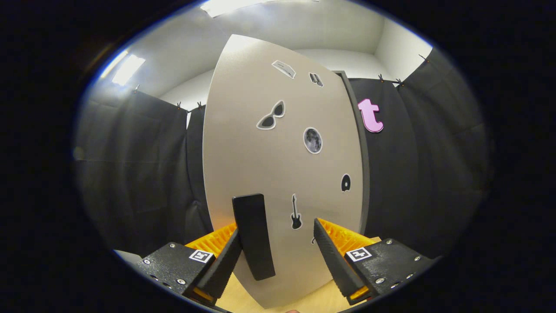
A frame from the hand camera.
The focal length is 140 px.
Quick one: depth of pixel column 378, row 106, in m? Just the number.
0.751
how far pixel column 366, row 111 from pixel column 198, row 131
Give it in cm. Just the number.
132.9
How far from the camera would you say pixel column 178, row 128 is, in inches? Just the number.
39.4
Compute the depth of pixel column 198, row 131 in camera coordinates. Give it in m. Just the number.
1.066
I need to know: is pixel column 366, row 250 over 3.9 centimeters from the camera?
yes
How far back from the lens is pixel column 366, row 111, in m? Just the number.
0.778
